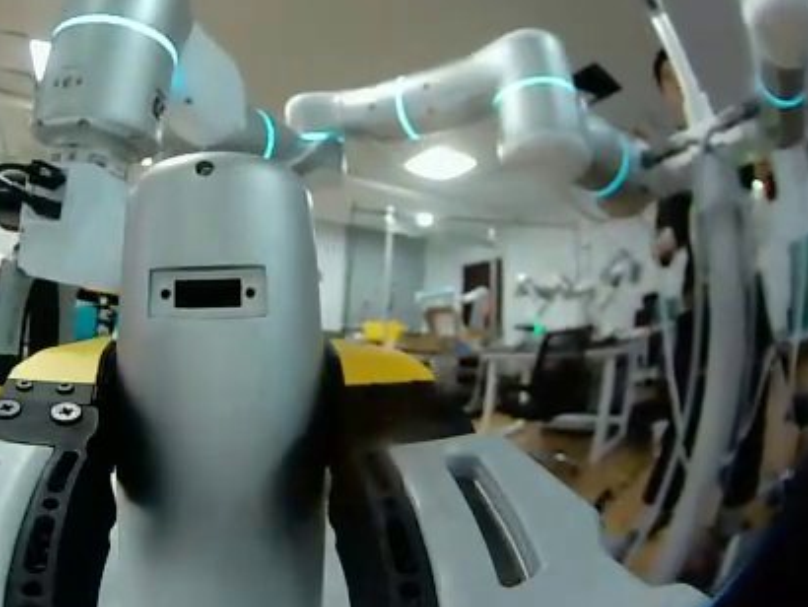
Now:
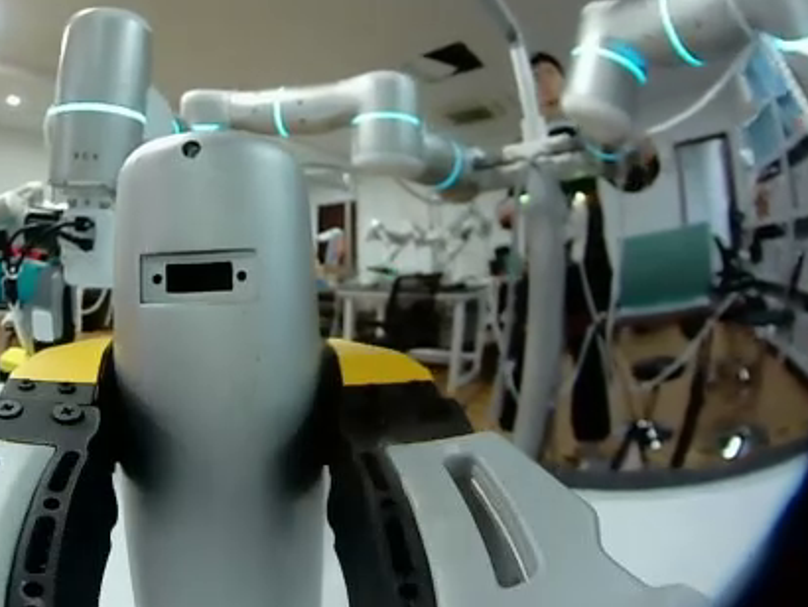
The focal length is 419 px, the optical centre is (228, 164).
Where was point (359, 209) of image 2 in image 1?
[505, 266]
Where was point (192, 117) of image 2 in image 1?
[299, 125]
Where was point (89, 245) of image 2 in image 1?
[55, 211]
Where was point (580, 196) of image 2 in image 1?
[757, 185]
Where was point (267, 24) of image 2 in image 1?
[397, 65]
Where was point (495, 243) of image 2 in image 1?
[645, 289]
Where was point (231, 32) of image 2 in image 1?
[361, 77]
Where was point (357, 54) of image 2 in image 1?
hidden
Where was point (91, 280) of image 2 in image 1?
[51, 269]
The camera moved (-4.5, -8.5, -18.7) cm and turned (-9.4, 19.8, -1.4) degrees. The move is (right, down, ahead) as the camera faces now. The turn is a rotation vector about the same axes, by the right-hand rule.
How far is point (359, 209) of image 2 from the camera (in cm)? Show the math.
In image 1: (505, 266)
Lens distortion: too large to triangulate
Depth by eye ≈ 545.4 cm
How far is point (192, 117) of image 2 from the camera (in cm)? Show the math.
In image 1: (299, 125)
Lens distortion: small
Corrected for the turn = (299, 125) rotated by (9.4, -19.8, 1.4) degrees = (154, 53)
Parallax in y = 53 - 117 = -64 px
Pixels from centre = 53 - 164 = -111 px
Depth = (focal length * move down - pixels from centre * move ahead) / parallax = (419 * (-8.5) - (-111) * (-18.7)) / (-64) = (-3561.5 - 2075.7) / (-64) = -5637.2 / (-64) = 88.1 cm
